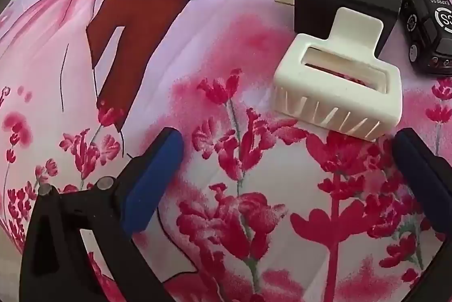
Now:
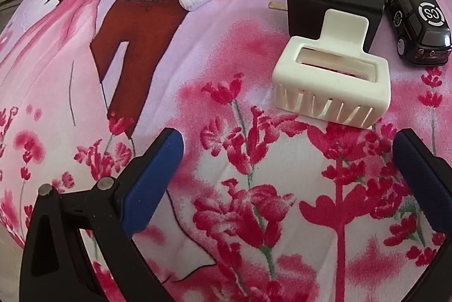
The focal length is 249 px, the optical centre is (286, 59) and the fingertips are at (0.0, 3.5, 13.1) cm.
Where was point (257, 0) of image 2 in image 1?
out of view
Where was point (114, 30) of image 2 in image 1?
[112, 14]
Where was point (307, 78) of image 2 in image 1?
[312, 83]
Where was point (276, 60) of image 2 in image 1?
[279, 59]
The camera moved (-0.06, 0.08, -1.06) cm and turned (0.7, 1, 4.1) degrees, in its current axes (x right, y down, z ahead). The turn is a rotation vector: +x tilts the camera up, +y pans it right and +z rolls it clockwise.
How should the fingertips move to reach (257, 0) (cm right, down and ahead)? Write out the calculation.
In image 1: out of view, so can't triangulate
Estimated depth ≈ 17.1 cm
Right of the camera = (x - centre x) × depth / focal length = (257 - 286) × 17.1 / 249 = -2.0 cm
Down from the camera = (y - centre y) × depth / focal length = (0 - 59) × 17.1 / 249 = -4.1 cm
Offset = (right, down, depth) - fingertips = (-2.0, -4.1, 17.1) - (0.0, 3.5, 13.1) = (-2.0, -7.6, 4.0) cm
Would the fingertips close on that exact spot? no
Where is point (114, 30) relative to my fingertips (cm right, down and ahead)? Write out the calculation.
In image 1: (112, 14)
Lens distortion: too large to triangulate
Estimated depth ≈ 15.9 cm
Right of the camera ≈ -13.4 cm
Down from the camera ≈ -2.3 cm
Offset = (right, down, depth) - fingertips = (-13.4, -2.3, 15.9) - (0.0, 3.5, 13.1) = (-13.4, -5.8, 2.8) cm
Would the fingertips close on that exact spot? no
